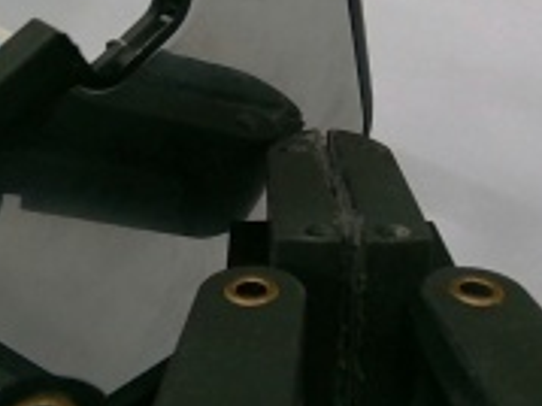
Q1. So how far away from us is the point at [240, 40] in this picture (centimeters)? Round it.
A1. 12 cm

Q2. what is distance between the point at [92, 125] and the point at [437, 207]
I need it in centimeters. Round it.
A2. 16 cm

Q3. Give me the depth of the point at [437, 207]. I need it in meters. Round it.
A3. 0.23 m

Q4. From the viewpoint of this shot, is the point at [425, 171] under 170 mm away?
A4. No

